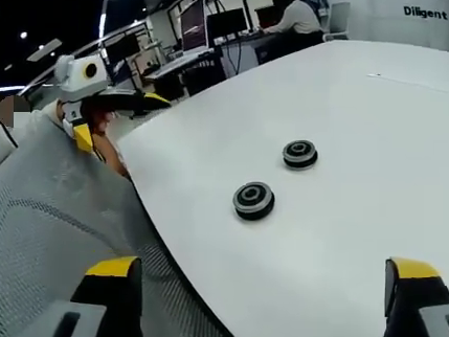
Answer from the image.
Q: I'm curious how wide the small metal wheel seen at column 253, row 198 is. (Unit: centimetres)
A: 4.4 centimetres
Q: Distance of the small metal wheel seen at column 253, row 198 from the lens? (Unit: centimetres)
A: 22.5 centimetres
